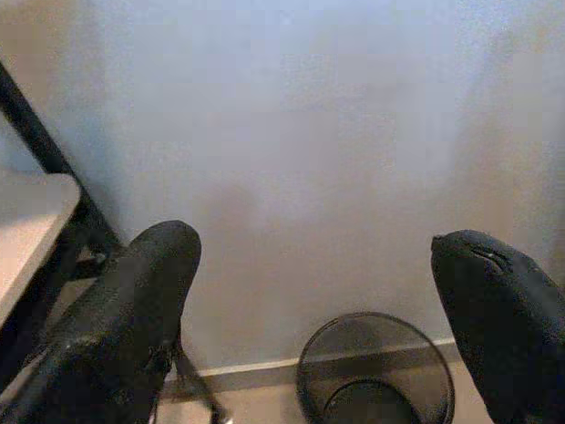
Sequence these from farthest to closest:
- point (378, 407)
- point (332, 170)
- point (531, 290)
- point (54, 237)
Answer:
point (378, 407)
point (332, 170)
point (54, 237)
point (531, 290)

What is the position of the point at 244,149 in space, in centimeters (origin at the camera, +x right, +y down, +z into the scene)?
(-4.8, -7.8, 47.1)

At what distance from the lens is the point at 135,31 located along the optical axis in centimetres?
37.5

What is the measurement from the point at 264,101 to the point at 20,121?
257mm

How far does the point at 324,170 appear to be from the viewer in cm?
49.7

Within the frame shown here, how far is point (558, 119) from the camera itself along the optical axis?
1.493 feet

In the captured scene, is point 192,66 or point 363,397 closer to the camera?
point 192,66

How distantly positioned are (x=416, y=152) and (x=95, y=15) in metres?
0.394

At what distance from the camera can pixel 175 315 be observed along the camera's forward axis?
0.082 m

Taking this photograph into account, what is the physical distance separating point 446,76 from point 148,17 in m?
0.325

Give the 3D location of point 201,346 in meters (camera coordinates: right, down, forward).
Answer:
(-0.171, 0.284, 0.782)

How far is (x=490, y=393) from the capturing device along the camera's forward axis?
7.4 centimetres

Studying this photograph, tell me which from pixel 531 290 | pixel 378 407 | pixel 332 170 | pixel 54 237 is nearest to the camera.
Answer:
pixel 531 290

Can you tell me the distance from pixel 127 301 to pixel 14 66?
1.455 feet

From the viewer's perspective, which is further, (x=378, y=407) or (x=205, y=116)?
(x=378, y=407)

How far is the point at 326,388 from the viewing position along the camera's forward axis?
0.818m

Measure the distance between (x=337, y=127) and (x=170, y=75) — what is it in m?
0.201

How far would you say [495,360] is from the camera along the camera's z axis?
0.240 ft

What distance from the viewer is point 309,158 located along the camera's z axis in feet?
1.586

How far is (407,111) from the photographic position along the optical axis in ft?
1.456

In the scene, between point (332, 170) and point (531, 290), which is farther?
point (332, 170)

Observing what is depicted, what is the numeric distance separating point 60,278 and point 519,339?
0.400 metres

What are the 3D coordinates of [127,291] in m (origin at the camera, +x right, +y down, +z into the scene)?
(-0.028, 0.014, 0.066)
